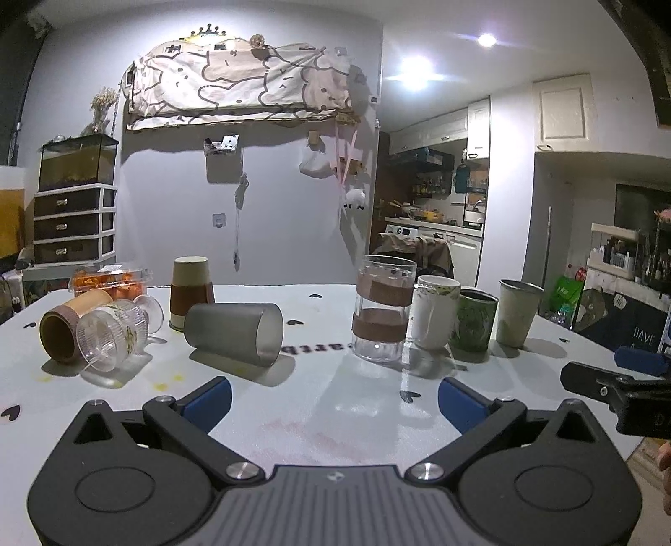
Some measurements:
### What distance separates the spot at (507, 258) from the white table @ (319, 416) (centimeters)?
Around 193.4 centimeters.

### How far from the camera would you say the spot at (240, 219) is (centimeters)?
Around 120.9 centimeters.

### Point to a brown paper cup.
(191, 290)

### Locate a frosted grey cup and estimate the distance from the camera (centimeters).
(235, 334), 33.2 centimeters

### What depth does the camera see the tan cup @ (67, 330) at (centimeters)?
Around 28.7 centimeters.

